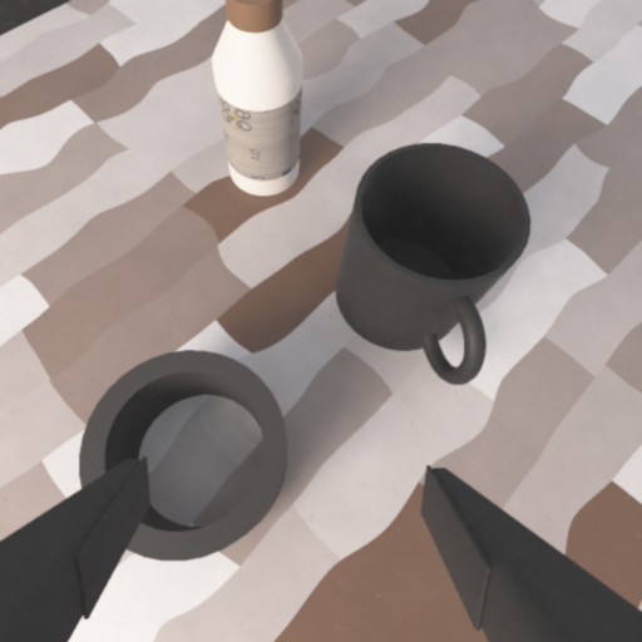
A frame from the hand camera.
Need to align with the bottle: what's my horizontal and vertical correction? The in-plane displacement between the gripper axis and the bottle amounts to 0.018 m to the left and 0.134 m up.
The mug and the roll of tape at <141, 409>, which one is more close to the robot fingers? The hand is nearer to either the mug or the roll of tape, and that one is the roll of tape.
Is my hand nearer to point <273, 58> or to point <282, 351>? Of the two candidates, point <273, 58> and point <282, 351>, the one nearest the TCP is point <282, 351>.
Find the depth of the bottle. The bottle is at a depth of 0.236 m.
